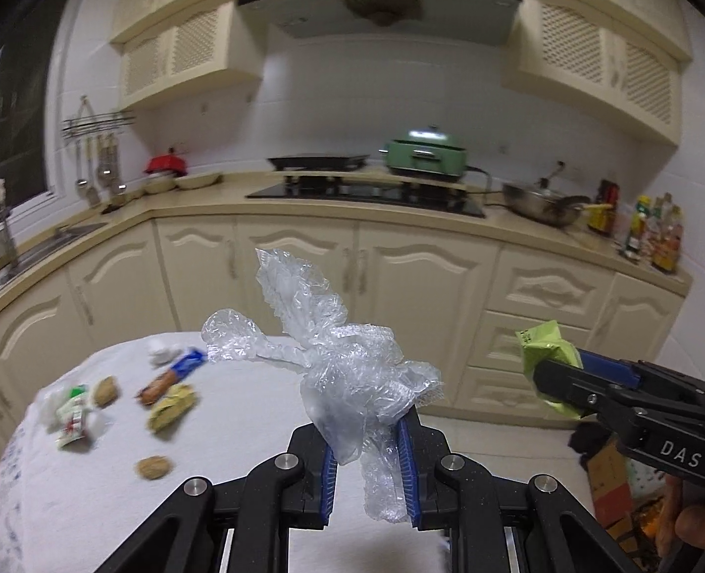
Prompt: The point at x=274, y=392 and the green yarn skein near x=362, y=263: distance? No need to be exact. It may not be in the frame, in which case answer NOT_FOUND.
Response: NOT_FOUND

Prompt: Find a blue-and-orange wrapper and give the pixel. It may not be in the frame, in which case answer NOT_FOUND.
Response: x=172, y=377

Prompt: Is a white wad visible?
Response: Yes

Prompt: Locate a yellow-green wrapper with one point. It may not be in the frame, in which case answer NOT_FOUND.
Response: x=172, y=407

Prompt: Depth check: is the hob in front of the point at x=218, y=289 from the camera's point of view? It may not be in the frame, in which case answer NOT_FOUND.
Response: Yes

